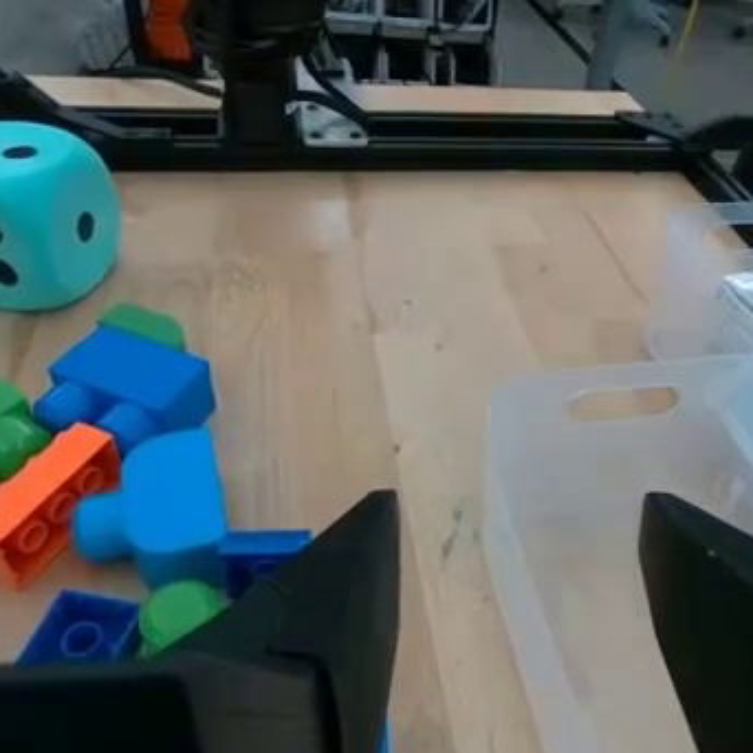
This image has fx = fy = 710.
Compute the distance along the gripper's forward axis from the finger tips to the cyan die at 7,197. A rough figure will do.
Around 0.28 m to go.
